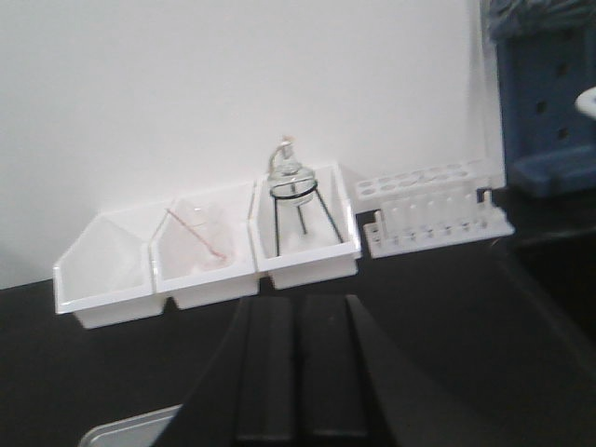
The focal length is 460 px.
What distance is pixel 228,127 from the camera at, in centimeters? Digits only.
82.7

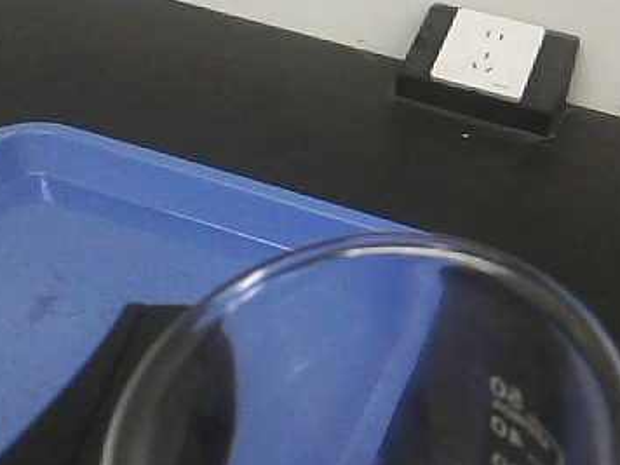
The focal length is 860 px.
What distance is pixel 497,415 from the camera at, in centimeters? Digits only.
11.2

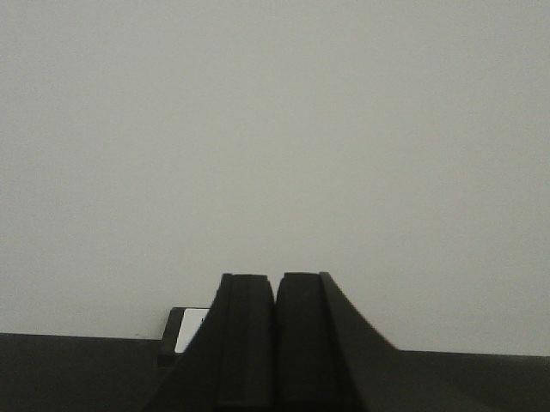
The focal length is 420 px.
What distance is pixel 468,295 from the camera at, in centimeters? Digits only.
78.7

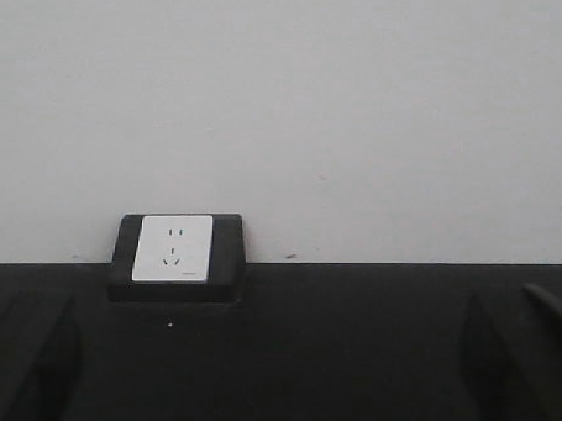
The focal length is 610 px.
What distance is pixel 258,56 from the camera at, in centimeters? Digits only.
67.3

